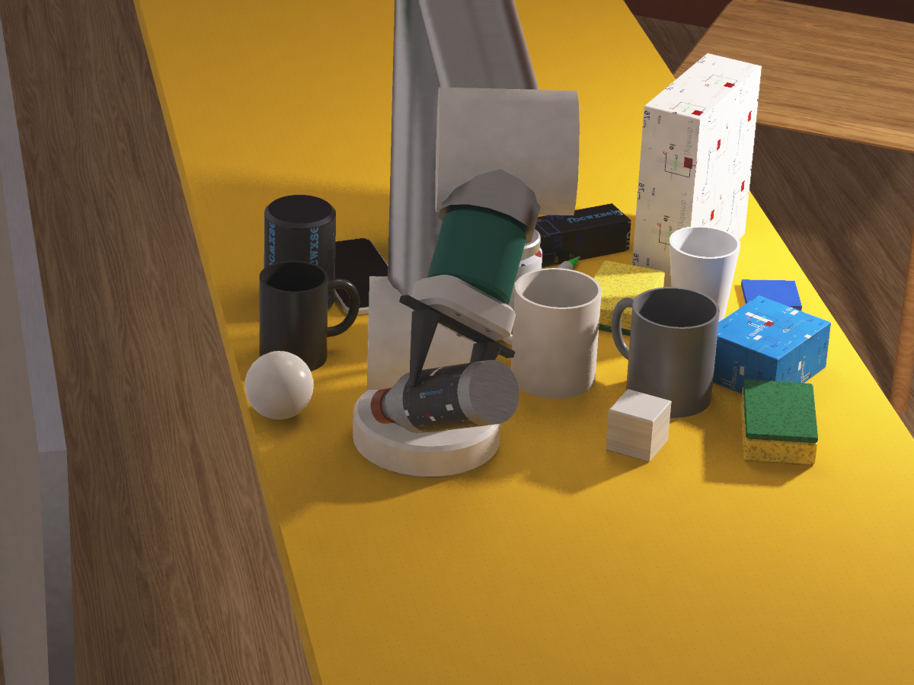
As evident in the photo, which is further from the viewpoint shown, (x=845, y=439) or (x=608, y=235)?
(x=608, y=235)

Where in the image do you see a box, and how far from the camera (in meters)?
[695,157], 2.864 meters

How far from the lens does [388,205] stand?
3.10 m

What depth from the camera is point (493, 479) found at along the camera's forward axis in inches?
102.49

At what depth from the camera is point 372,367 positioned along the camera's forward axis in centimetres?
255.8

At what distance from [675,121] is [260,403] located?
54.7cm

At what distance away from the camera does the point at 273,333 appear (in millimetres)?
2746

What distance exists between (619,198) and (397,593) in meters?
0.84

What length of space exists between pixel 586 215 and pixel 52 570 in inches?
43.98

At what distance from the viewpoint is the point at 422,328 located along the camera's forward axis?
2.27 metres

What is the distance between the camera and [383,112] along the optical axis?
331.9 cm

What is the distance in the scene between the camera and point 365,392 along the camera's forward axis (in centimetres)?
267.1

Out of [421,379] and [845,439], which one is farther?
[845,439]

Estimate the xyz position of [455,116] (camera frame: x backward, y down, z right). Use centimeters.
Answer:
(-230.1, -19.0, -0.2)

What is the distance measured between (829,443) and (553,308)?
0.30 m

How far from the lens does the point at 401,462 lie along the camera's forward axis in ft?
8.51

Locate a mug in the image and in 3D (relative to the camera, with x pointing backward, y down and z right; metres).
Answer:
(300, 310), at (-2.728, -0.031, -0.155)

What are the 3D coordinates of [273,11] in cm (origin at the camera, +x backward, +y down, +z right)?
(-358.2, -43.2, -24.0)

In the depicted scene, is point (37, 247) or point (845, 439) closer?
point (845, 439)
